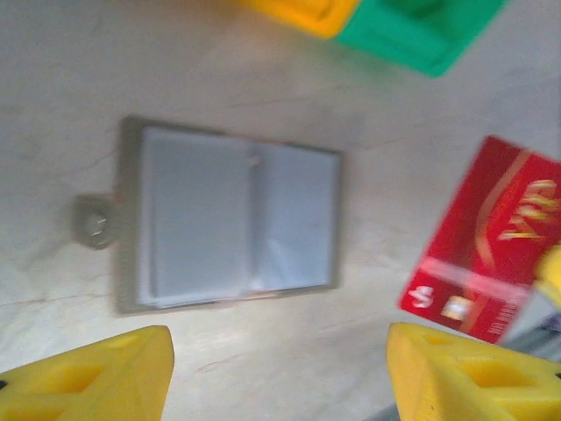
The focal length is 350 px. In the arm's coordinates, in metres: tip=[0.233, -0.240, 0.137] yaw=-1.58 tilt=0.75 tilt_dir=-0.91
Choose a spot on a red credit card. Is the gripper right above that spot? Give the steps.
Red credit card: pixel (470, 285)
Going straight down, the gripper lands at: (149, 273)
Offset right in the picture ~ 0.109 m
Offset up in the picture ~ 0.000 m
Picture right, in the arm's axes = (cos(yaw), sin(yaw)) = (cos(-1.58), sin(-1.58)) = (-0.009, -1.000)
Picture up, in the arm's axes = (-sin(yaw), cos(yaw)) = (1.000, -0.009)
Move = offset right * picture right + offset up * picture up = 0.109 * (-0.009, -1.000) + 0.000 * (1.000, -0.009) = (-0.001, -0.109) m
Target = tip + move = (0.233, -0.240) + (-0.001, -0.109) = (0.232, -0.349) m
Length of the move = sqrt((-0.001)**2 + (-0.109)**2) = 0.109 m
Lined up (within 0.02 m)? 0.109 >= 0.02, so no
